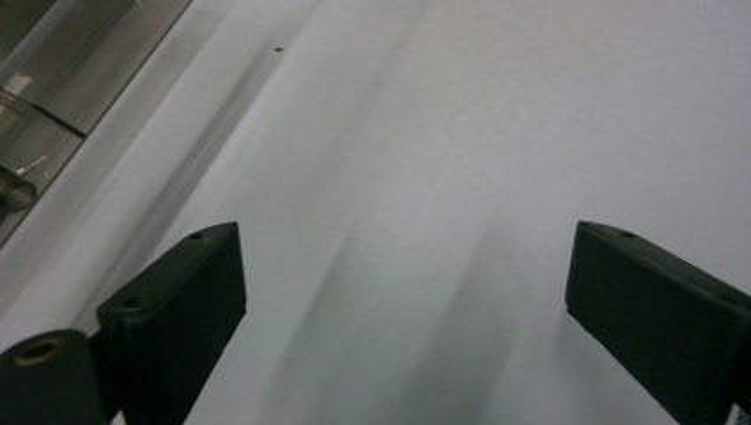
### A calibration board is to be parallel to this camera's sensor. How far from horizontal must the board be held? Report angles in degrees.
approximately 21°

